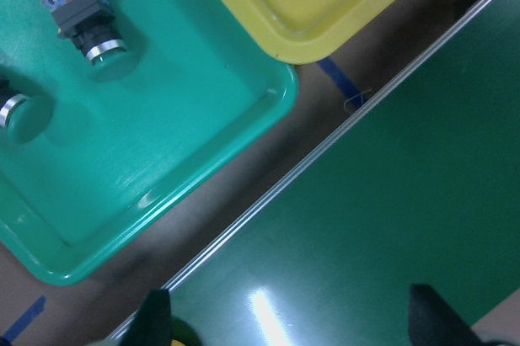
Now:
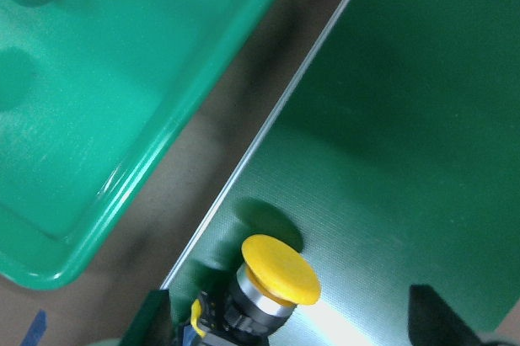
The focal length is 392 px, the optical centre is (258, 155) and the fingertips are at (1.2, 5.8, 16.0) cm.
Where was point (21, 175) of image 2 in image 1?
[58, 194]
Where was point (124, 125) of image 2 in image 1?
[144, 177]
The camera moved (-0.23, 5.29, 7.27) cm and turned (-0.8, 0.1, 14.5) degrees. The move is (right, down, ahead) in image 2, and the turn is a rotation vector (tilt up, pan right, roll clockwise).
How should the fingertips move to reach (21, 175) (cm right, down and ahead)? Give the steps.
In image 1: (58, 194)
Lens distortion: small
Without the rotation = (58, 194) rotated by (0.8, -0.1, -14.5) degrees = (73, 237)
Disparity in y = 237 - 175 = 62 px
Pixels from centre = 237 - 155 = 82 px
Depth = (focal length · move down - pixels from centre · move ahead) / disparity = (392 · 5.29 - 82 · 7.27) / 62 = (2073.68 - 596.14) / 62 = 1477.54 / 62 = 23.8 cm
Right of the camera = (x - centre x) · depth / focal length = (21 - 258) · 23.8 / 392 = -14.4 cm
Down from the camera = (y - centre y) · depth / focal length = (175 - 155) · 23.8 / 392 = 1.2 cm
Offset = (right, down, depth) - fingertips = (-14.4, 1.2, 23.8) - (1.2, 5.8, 16.0) = (-15.6, -4.6, 7.8) cm
If I closed now, would that point be between the fingertips? no
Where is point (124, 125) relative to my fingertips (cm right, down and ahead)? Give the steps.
In image 1: (144, 177)
Lens distortion: small
Without the rotation = (144, 177) rotated by (0.8, -0.1, -14.5) degrees = (152, 199)
Disparity in y = 199 - 125 = 74 px
Pixels from centre = 199 - 155 = 44 px
Depth = (focal length · move down - pixels from centre · move ahead) / disparity = (392 · 5.29 - 44 · 7.27) / 74 = (2073.68 - 319.88) / 74 = 1753.8 / 74 = 23.7 cm
Right of the camera = (x - centre x) · depth / focal length = (124 - 258) · 23.7 / 392 = -8.1 cm
Down from the camera = (y - centre y) · depth / focal length = (125 - 155) · 23.7 / 392 = -1.8 cm
Offset = (right, down, depth) - fingertips = (-8.1, -1.8, 23.7) - (1.2, 5.8, 16.0) = (-9.3, -7.6, 7.7) cm
If I closed now, would that point be between the fingertips? no
